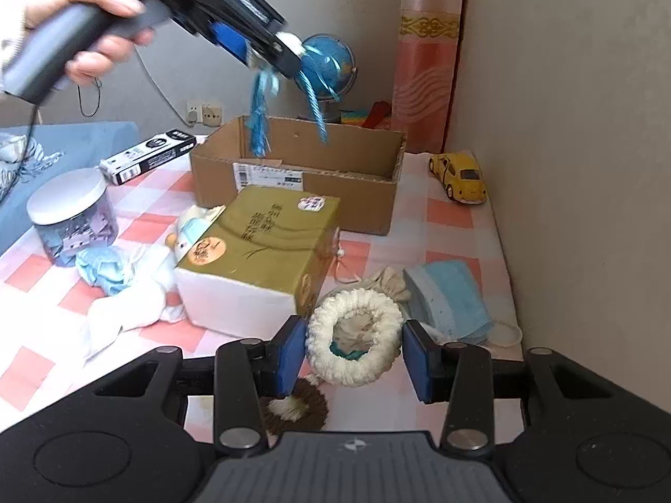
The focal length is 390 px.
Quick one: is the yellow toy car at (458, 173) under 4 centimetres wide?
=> No
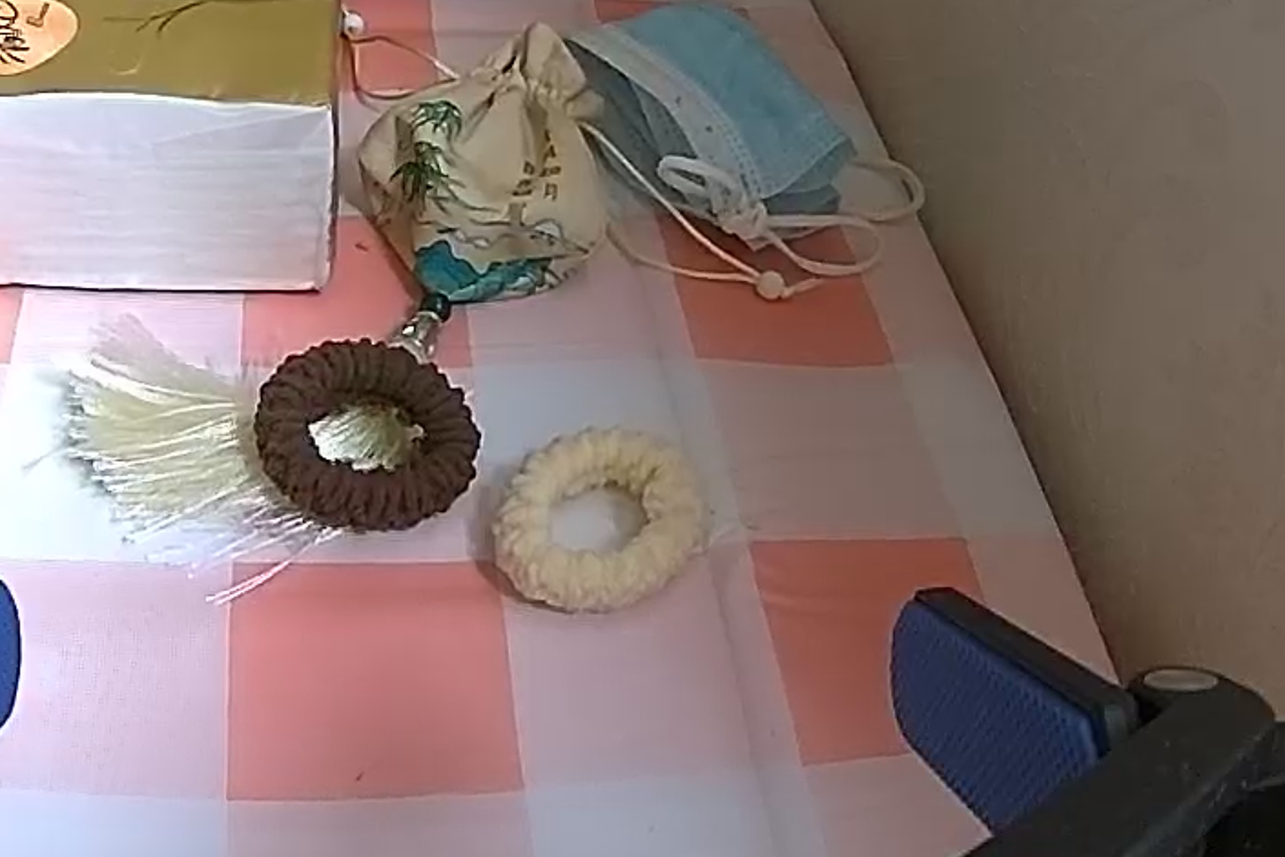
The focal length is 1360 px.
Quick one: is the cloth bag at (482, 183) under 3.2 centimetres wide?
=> No
